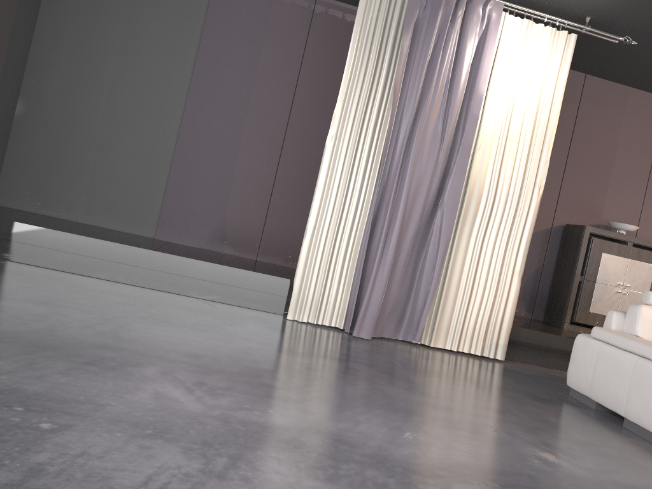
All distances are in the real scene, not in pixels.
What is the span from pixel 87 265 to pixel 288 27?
9.66ft

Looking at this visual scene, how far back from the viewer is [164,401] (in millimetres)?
2189

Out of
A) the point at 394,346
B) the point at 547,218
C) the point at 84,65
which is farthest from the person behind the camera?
the point at 547,218

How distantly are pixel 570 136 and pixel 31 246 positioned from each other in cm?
530

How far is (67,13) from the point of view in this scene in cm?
526

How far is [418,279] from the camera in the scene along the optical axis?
4594 mm

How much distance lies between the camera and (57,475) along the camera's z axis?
1.50m

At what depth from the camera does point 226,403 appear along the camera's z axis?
7.59 feet

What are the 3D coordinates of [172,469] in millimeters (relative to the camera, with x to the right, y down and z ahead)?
(-455, 751, 1674)

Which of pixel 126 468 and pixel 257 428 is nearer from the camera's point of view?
pixel 126 468

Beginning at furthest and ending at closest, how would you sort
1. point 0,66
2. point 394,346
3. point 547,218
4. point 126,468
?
point 547,218
point 0,66
point 394,346
point 126,468

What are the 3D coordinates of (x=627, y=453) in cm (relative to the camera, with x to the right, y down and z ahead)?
(156, 122, 291)

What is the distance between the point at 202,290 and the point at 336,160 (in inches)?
58.6

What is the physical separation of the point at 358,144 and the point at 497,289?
1.69m

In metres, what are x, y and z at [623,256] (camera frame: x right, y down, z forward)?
(3.02, 0.41, 5.74)

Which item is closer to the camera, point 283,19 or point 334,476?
point 334,476

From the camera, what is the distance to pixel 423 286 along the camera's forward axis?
14.8 feet

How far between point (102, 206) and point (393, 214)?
9.24 ft

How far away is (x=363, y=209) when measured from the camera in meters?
4.56

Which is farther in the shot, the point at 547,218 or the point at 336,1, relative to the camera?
the point at 547,218

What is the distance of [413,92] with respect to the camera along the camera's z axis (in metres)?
4.42

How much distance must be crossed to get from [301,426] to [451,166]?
2.88 meters

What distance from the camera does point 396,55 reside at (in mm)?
4560
